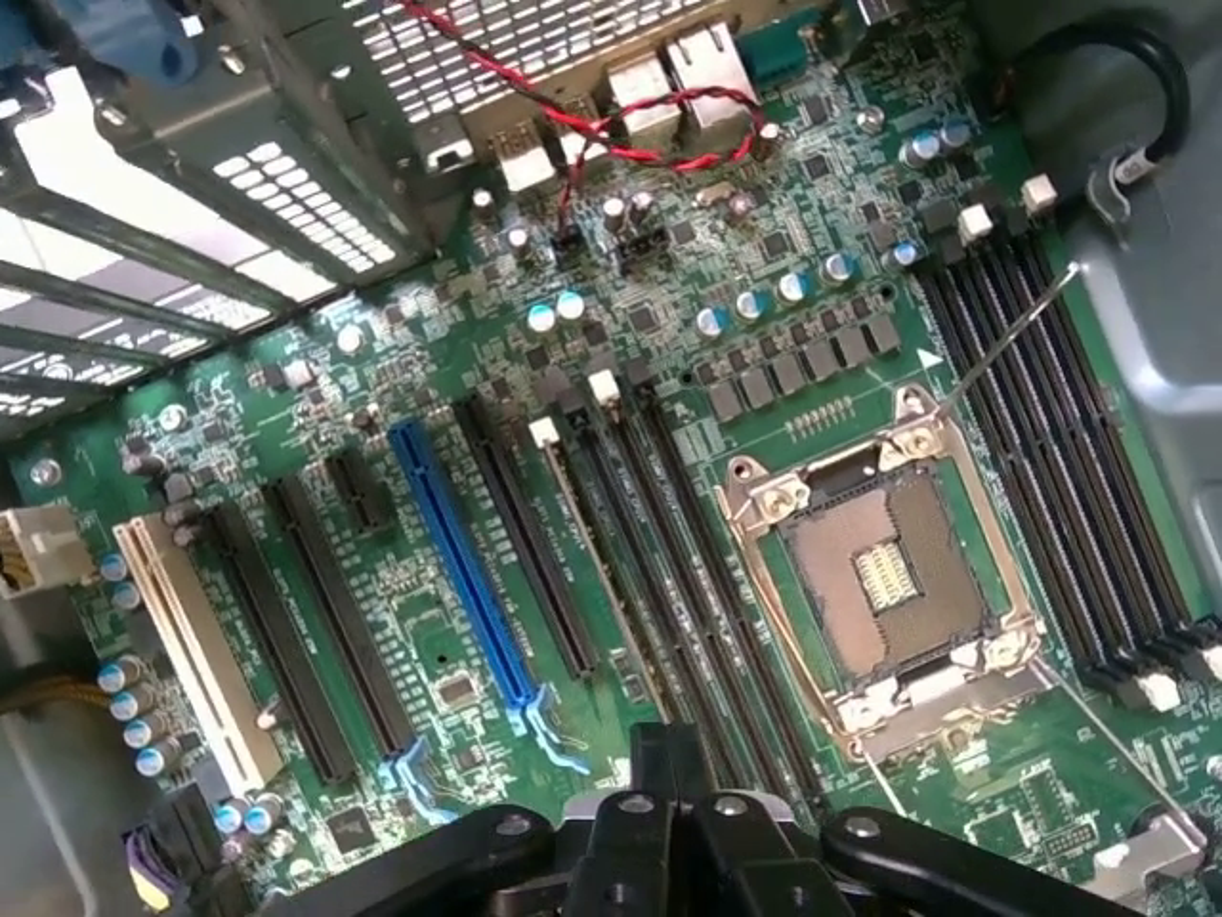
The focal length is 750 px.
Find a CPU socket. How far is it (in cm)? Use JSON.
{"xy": [888, 575], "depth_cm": 23.2}
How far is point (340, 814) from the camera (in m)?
0.232
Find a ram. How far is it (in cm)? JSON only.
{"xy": [604, 568], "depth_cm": 22.9}
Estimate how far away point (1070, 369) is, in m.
0.227
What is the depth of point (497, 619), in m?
0.220
